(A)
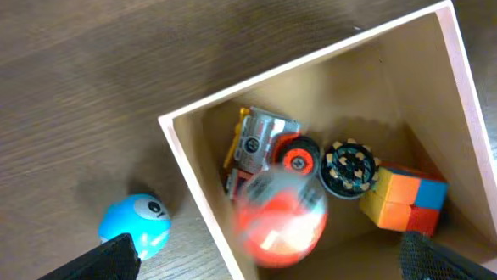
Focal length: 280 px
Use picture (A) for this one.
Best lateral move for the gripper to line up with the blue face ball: left.
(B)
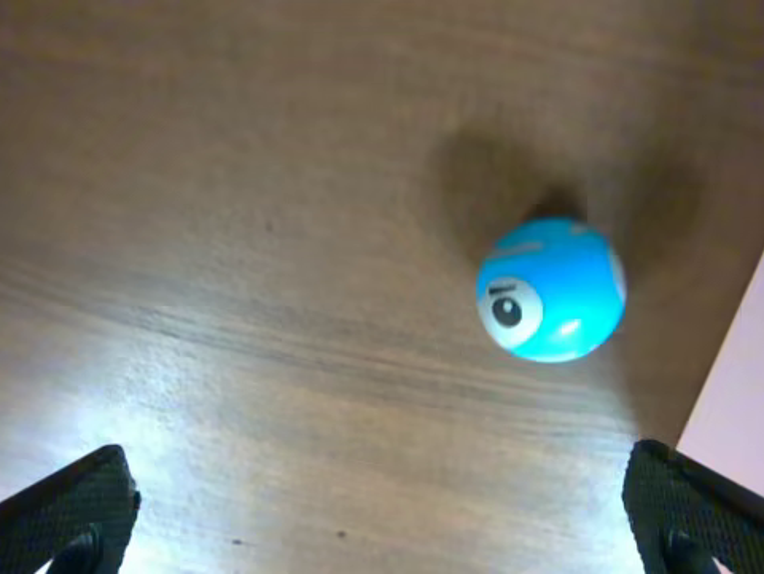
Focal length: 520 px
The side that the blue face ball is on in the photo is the right.
